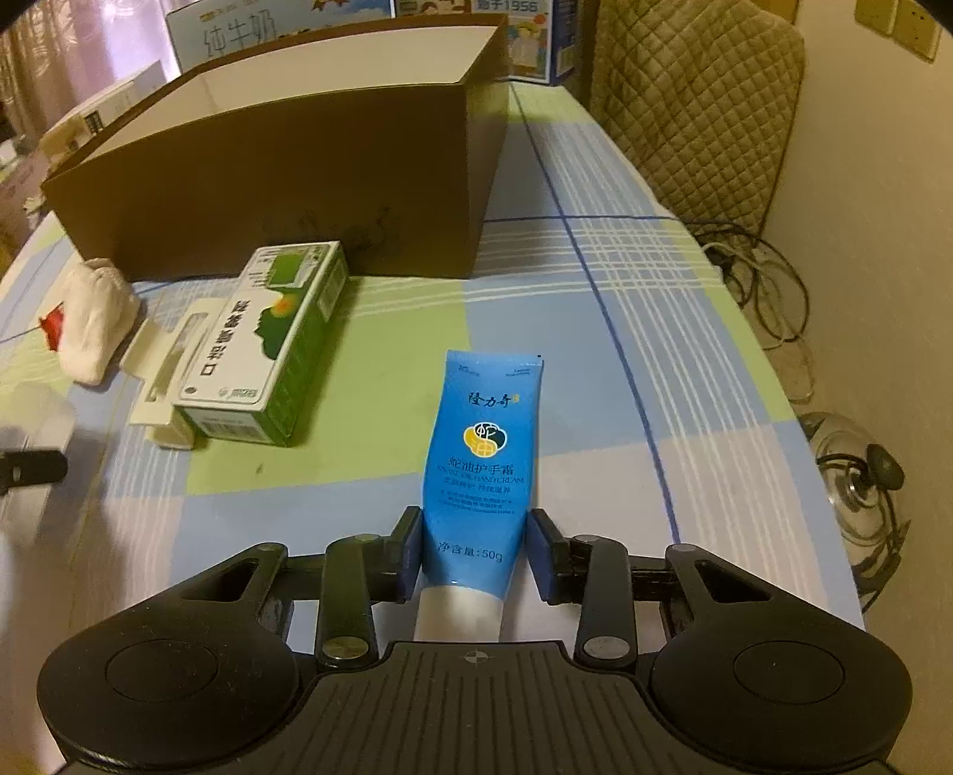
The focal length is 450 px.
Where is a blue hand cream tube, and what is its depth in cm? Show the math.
Position in the image: (486, 448)
Edge pixels: (423, 494), (529, 501)
Apparent span = √((529 - 423)² + (501 - 494)²) = 106 px
Actual span ≈ 3.5 cm
Distance from the camera = focal length × actual span / apparent span = 450 × 3.5 / 106 = 14.9 cm
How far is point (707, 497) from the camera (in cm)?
17.2
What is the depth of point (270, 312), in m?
0.199
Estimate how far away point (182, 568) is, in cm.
16.1
